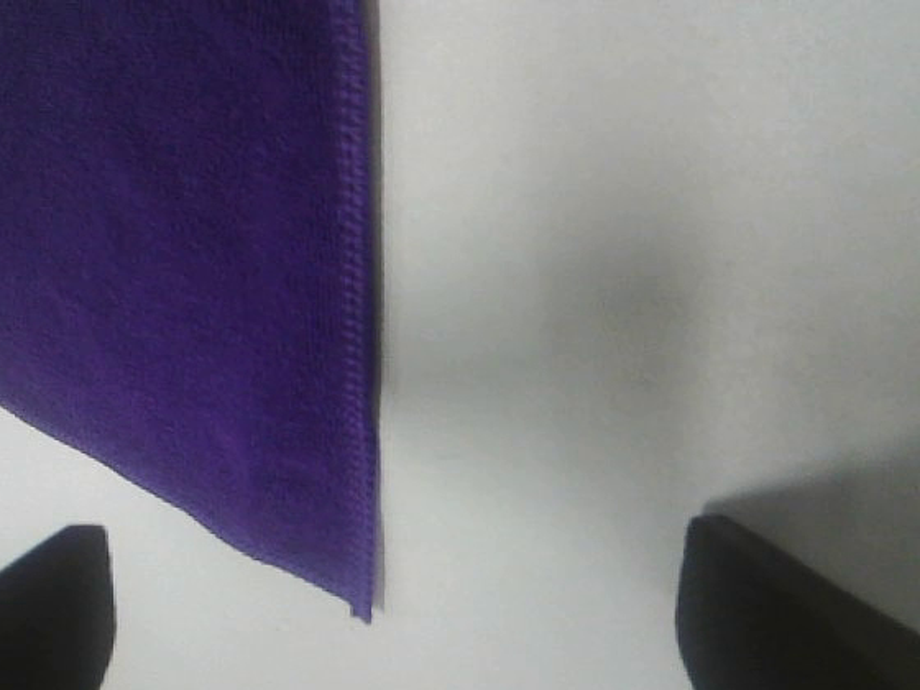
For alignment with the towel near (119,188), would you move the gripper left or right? left
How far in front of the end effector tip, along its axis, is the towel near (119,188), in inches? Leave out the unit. 2.3
